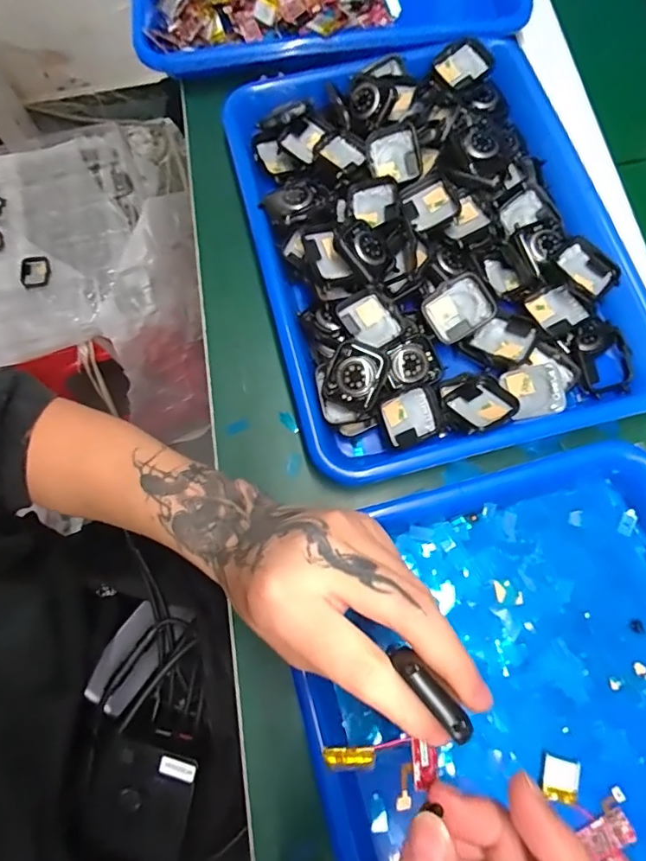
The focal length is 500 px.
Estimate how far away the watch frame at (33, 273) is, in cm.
71.1
